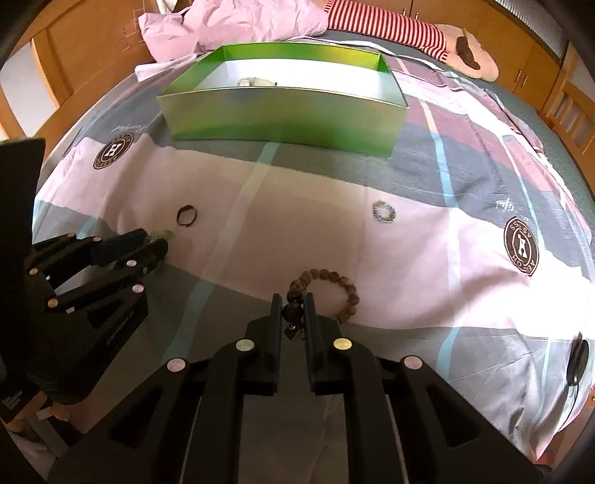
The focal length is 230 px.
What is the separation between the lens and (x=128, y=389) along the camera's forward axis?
0.403ft

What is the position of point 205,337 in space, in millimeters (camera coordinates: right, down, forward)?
(-66, 71, 152)

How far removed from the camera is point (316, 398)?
0.435 feet

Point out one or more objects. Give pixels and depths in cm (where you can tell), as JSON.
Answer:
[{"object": "open green box", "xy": [282, 123], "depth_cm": 22.0}, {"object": "black cable", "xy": [578, 361]}, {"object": "dark ring", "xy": [186, 216]}, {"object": "silver sparkly bracelet", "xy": [383, 212]}, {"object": "brown wooden bead bracelet", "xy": [325, 275]}]

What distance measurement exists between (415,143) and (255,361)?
308mm

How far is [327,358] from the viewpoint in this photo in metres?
0.075

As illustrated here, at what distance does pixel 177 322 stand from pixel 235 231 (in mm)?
92

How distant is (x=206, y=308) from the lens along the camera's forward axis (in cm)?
16.2

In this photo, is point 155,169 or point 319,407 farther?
point 155,169

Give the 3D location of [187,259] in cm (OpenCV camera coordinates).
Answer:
(-9.1, 1.4, 18.1)

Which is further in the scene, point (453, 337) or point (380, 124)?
point (380, 124)

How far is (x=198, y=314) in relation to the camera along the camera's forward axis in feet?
0.525

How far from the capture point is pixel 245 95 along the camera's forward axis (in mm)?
191

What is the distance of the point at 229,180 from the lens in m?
0.220

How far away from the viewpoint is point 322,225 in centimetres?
19.7

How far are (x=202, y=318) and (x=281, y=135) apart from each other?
0.201m

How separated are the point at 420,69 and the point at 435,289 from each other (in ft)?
2.054

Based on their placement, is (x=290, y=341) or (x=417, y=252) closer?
(x=290, y=341)
